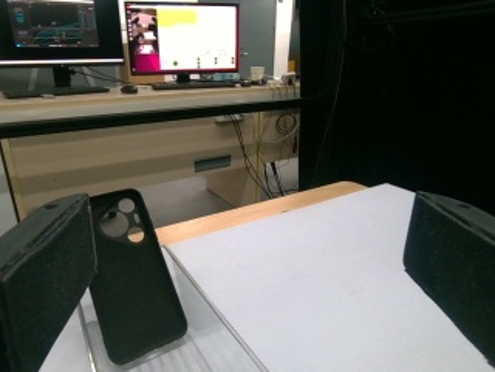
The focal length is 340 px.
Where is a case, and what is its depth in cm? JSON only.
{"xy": [136, 279], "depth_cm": 33.6}
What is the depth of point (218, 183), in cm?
227.3
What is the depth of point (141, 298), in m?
0.329
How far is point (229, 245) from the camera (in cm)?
49.9
